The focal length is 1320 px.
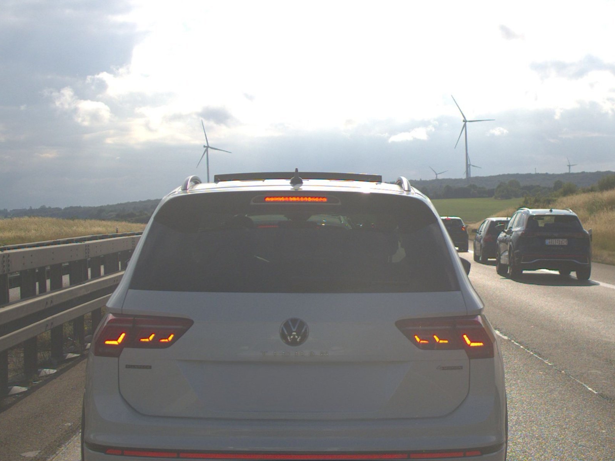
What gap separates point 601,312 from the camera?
20268mm

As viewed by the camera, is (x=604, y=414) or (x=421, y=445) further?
(x=604, y=414)

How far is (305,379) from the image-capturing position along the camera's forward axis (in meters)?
5.17

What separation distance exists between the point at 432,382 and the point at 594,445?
3835mm

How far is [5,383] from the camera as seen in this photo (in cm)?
1291

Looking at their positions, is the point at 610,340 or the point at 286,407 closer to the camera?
the point at 286,407

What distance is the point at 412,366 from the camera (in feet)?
16.6

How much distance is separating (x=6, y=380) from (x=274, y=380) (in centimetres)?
701

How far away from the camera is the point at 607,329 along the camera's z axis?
17398 mm

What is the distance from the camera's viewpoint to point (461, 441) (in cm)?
507

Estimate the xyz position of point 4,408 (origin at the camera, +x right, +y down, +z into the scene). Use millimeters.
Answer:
(-2364, 1381, 10277)

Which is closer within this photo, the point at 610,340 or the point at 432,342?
the point at 432,342

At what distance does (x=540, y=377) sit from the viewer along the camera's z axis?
11979 mm

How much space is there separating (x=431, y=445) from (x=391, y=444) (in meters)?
0.17

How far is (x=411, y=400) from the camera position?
198 inches

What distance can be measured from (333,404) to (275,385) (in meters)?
0.24

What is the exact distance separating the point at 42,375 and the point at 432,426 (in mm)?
8084

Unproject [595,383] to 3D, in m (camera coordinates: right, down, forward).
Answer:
(2.55, 1.34, 11.63)

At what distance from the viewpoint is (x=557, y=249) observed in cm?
2976

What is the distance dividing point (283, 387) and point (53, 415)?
501cm

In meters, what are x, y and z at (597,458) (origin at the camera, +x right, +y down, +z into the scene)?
(1.77, 1.39, 8.05)

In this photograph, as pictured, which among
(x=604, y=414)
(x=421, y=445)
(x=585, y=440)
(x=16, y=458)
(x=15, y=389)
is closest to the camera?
(x=421, y=445)

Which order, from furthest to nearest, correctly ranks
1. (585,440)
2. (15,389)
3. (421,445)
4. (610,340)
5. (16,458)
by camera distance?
(610,340)
(15,389)
(585,440)
(16,458)
(421,445)
